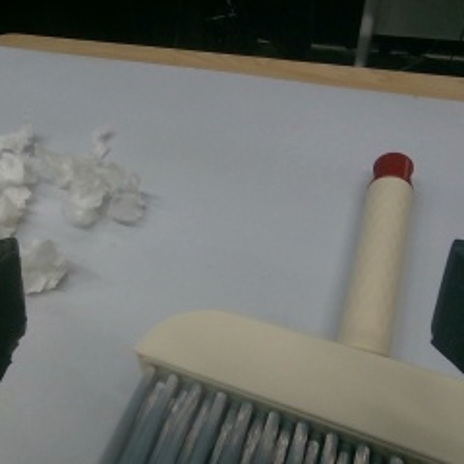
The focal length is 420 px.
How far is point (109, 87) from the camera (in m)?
0.404
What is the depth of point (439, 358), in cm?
16.9
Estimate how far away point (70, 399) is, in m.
0.171
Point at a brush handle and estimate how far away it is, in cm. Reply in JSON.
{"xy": [366, 329], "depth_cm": 16.6}
